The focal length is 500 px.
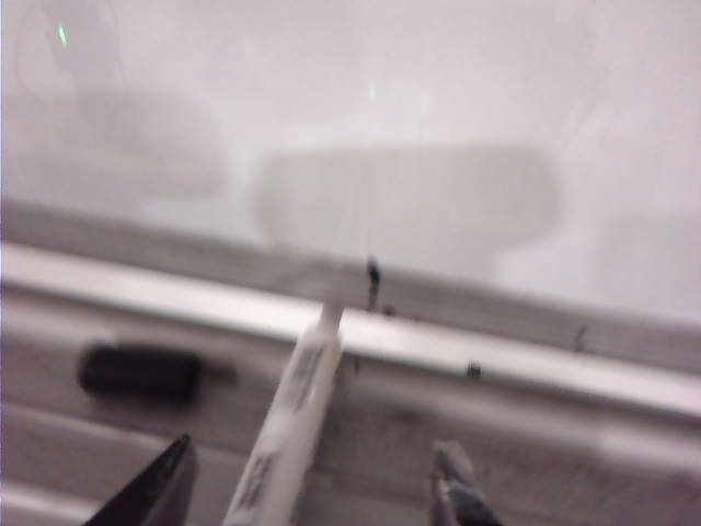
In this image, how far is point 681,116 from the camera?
108mm

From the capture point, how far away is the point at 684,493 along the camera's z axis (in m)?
0.144

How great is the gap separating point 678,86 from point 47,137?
0.523ft

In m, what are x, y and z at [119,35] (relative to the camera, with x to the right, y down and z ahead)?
(-0.056, -0.054, 0.119)

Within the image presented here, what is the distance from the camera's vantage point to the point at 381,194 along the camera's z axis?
5.27 inches

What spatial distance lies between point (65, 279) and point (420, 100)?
0.442 ft

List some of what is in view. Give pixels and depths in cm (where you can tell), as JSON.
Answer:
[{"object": "whiteboard tray", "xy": [526, 362], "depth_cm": 15.4}, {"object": "marker", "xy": [290, 422]}]

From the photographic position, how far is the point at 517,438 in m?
0.154

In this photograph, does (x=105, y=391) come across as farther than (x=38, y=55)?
Yes

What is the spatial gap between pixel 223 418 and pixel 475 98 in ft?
0.376

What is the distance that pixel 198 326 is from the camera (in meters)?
0.168

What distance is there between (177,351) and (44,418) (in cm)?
4.1

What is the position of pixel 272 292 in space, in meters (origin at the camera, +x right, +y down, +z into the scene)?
(-0.027, 0.010, 0.158)

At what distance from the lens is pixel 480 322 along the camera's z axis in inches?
5.96

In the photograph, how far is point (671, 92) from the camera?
0.346 feet

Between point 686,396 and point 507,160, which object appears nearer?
point 507,160

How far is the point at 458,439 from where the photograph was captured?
5.99 inches
